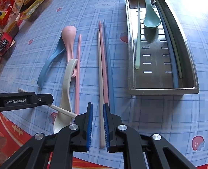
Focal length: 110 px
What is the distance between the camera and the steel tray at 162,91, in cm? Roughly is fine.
12
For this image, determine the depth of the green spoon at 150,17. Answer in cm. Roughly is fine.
19
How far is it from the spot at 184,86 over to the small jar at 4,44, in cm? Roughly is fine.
56
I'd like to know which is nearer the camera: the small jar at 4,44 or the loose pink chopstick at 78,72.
loose pink chopstick
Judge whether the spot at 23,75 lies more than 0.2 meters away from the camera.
Yes
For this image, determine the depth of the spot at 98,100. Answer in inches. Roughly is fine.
7
